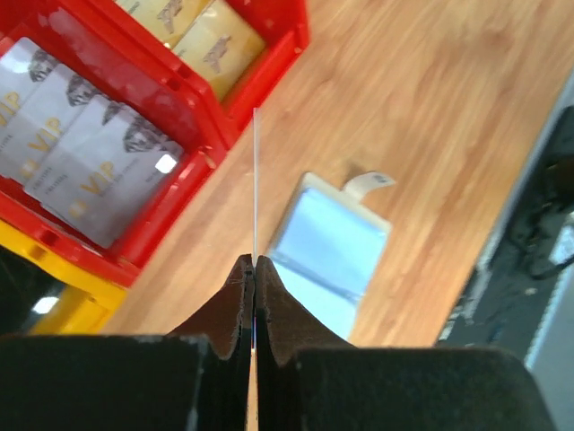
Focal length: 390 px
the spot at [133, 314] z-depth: 28 cm.
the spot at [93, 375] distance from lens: 3 cm.
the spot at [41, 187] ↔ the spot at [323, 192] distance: 22 cm.
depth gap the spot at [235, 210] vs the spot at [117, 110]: 5 cm.
